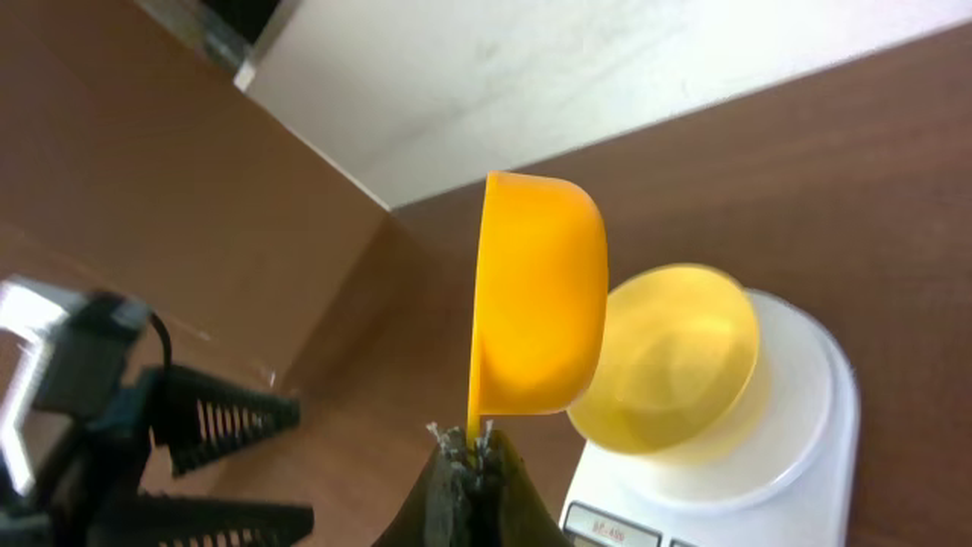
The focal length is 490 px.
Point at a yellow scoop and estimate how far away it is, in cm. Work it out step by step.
Location: (541, 266)
Edges: (531, 414), (550, 179)
Size in the image = √((550 - 531)² + (414 - 179)²) = 236 px
Actual size ≈ 5.2 cm
Depth = focal length · actual size / size in the image = 490 · 5.2 / 236 = 10.8 cm
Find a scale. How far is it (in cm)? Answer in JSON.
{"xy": [764, 499], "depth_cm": 24.6}
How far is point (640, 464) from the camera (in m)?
0.294
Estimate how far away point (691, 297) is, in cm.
30.4
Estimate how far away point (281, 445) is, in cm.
74.3
